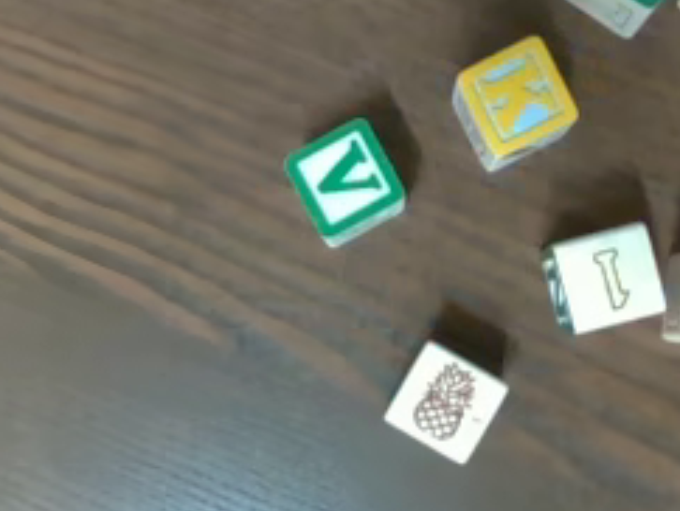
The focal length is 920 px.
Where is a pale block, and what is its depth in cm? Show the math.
Location: (448, 397)
Opposite edges: (405, 378), (487, 426)
Apparent size = √((487 - 405)² + (426 - 378)²) = 95 px
True size ≈ 3.0 cm
Depth = focal length · true size / apparent size = 920 · 3.0 / 95 = 29.1 cm
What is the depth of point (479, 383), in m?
0.292
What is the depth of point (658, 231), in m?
0.319
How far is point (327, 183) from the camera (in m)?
0.294
